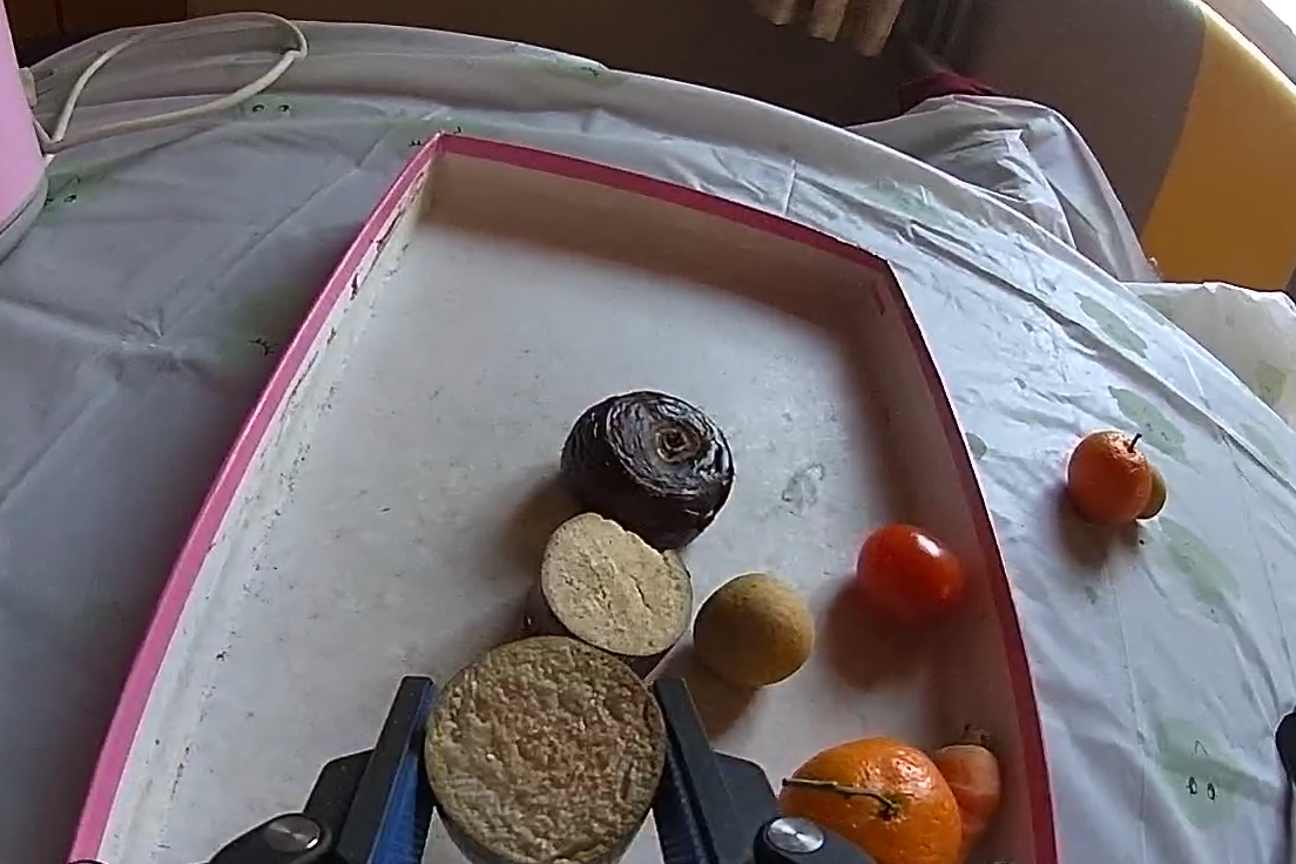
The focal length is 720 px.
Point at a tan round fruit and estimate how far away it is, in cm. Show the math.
Location: (753, 630)
Edge pixels: (713, 674), (796, 590)
Span in pixels = sqrt((796 - 713)^2 + (674 - 590)^2) = 118 px
Actual span ≈ 2.6 cm
Distance from the camera = focal length * actual span / span in pixels = 720 * 2.6 / 118 = 15.9 cm
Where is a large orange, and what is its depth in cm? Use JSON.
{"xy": [881, 800], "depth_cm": 11.2}
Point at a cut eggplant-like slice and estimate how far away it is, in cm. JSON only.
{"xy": [544, 761], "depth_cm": 9.8}
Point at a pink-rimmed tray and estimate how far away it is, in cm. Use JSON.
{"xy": [276, 402], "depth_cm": 15.6}
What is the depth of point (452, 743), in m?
0.100
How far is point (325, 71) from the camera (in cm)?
33.2
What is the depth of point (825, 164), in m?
0.357
